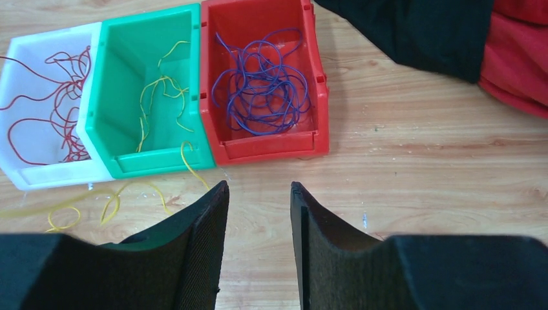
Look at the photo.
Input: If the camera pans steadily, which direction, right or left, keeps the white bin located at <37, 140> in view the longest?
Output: left
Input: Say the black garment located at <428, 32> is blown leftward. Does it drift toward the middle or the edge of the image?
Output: the middle
